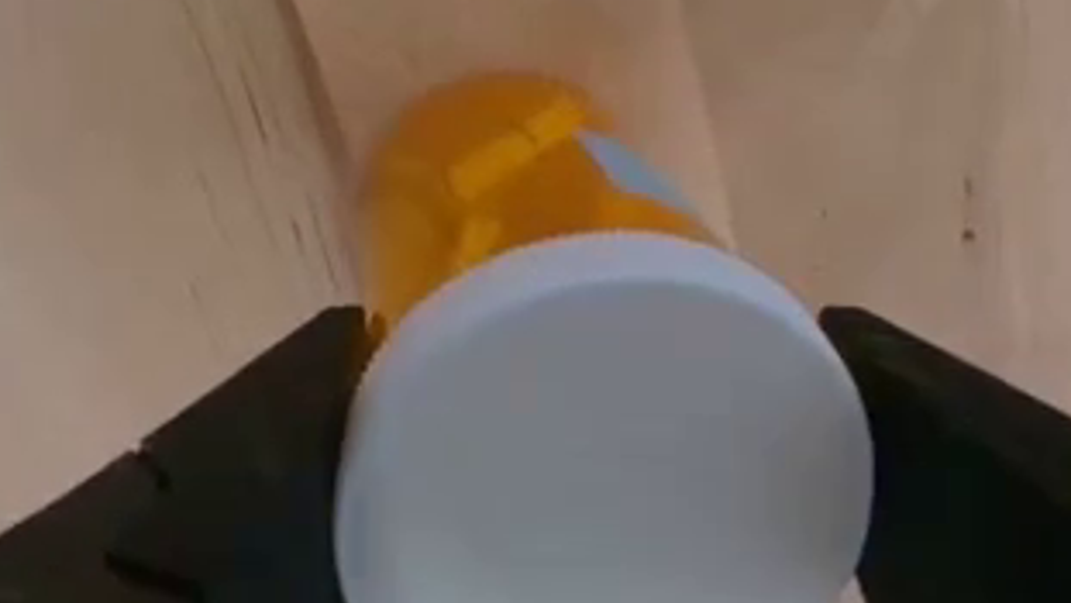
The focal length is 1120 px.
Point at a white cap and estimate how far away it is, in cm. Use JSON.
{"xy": [604, 511], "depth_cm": 8.6}
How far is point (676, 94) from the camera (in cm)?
15.0
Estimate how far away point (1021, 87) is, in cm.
15.8
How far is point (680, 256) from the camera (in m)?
0.083
